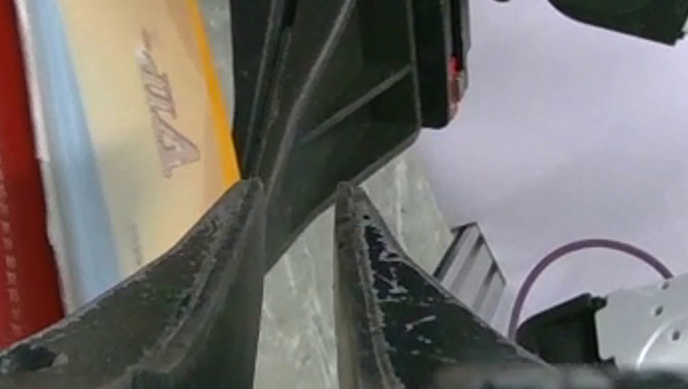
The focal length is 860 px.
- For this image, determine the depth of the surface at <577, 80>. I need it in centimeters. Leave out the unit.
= 73.9
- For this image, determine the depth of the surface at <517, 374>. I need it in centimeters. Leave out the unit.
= 3.5
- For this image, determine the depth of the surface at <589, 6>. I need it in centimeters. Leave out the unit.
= 31.0
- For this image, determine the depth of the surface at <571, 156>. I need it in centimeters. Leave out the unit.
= 76.7
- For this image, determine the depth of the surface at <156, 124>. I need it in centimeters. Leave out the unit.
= 18.1
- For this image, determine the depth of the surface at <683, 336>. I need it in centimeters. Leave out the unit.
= 46.3
